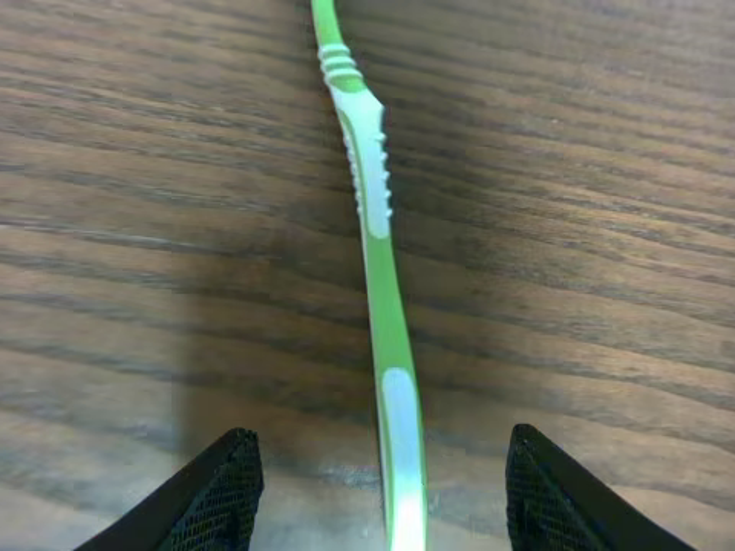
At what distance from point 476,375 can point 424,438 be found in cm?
2.1

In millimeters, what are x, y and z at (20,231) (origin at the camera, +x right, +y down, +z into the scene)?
(-85, -11, 122)

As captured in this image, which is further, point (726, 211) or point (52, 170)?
point (726, 211)

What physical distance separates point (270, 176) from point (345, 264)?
0.099ft

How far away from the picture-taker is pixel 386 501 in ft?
0.393

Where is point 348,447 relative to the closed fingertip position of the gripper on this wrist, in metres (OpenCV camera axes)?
(-0.005, 0.010, 0.030)

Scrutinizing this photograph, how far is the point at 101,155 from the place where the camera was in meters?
0.126

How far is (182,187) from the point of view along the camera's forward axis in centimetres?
12.7

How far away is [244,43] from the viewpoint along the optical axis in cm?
13.3

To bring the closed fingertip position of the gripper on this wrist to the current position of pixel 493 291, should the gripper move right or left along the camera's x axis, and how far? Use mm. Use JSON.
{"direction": "right", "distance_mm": 34}

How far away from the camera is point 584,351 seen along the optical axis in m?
0.135

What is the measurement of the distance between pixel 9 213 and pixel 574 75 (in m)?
0.156

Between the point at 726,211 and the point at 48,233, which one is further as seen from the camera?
the point at 726,211

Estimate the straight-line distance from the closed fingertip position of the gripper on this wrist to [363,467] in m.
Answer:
0.033

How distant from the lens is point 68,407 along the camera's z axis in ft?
0.389

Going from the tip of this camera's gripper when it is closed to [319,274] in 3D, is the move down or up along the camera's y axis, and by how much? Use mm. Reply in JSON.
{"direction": "up", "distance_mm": 34}

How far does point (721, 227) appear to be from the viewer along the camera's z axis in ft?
0.475

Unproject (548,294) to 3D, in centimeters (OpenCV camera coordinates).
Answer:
(5.0, 0.5, 13.6)

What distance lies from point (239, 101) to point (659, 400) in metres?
0.140

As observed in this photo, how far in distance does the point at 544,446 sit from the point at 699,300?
0.294 feet

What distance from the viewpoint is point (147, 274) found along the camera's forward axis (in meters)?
0.124

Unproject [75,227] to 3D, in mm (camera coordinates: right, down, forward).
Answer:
(-72, -12, 123)

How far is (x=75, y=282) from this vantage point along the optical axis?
12.2 centimetres

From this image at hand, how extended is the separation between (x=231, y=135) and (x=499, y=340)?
8.9 centimetres
